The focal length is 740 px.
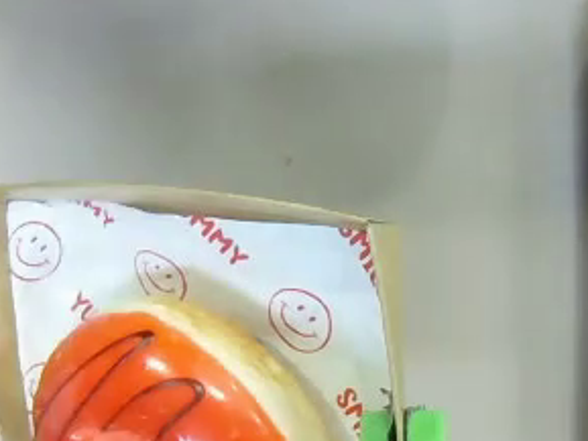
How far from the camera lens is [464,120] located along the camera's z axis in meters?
0.333

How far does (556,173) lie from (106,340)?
24.4 cm

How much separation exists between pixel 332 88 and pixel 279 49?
31 millimetres

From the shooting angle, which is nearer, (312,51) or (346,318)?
(346,318)

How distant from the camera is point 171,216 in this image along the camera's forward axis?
15.7cm

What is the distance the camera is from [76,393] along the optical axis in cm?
15.5

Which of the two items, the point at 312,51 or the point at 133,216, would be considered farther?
the point at 312,51

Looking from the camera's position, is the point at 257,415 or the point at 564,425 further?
the point at 564,425

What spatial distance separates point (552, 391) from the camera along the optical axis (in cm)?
35.4

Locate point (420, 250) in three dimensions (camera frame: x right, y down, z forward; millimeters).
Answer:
(60, 15, 350)

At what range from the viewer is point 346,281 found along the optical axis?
0.152 metres

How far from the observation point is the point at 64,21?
363mm

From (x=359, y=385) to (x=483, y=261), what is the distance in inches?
8.10

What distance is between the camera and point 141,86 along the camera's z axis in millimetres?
362

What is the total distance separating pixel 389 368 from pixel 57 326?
7.7cm

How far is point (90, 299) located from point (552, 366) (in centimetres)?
26.3

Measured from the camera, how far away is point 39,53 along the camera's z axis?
37.0cm

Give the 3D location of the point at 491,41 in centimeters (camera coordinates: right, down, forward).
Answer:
(8.9, -8.3, 32.2)

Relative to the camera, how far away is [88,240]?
16.1cm

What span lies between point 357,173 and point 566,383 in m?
0.151

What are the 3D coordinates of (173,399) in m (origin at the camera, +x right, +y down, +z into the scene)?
(-0.025, 0.036, 0.146)
